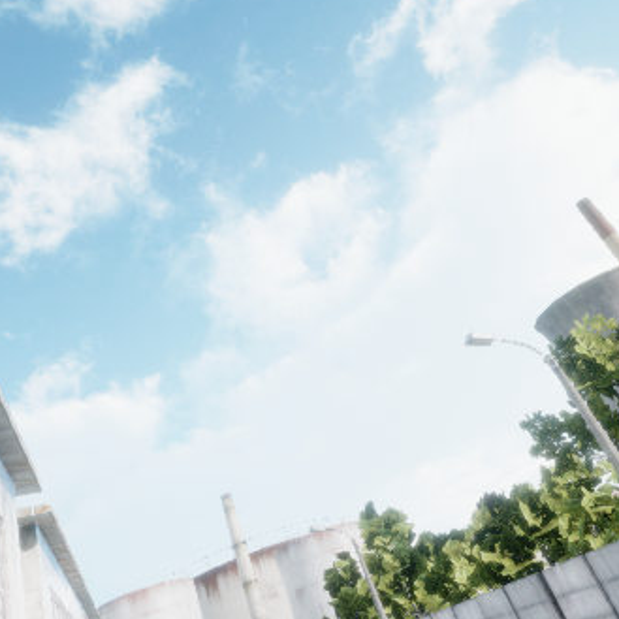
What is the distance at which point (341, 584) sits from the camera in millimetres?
53797

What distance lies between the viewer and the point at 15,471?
34.1 feet

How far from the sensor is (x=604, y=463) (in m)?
24.2

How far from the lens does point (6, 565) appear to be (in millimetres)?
9052

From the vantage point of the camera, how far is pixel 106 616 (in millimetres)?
75832

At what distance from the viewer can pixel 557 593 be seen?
24.2 metres

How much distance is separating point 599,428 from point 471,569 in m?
20.1

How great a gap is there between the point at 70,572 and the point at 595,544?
21708mm

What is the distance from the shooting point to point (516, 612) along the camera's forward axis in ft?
87.6

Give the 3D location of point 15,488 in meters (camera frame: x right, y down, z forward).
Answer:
(-5.47, 3.23, 11.06)

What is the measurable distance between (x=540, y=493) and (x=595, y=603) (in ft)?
36.3

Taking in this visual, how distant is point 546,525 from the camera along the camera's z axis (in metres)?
33.2

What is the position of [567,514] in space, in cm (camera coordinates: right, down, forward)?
(1167, 921, 2976)

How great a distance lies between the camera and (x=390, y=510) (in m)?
44.1

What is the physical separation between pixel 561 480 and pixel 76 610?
1699 centimetres

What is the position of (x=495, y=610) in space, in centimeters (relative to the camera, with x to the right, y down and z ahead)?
(788, 1283, 2815)
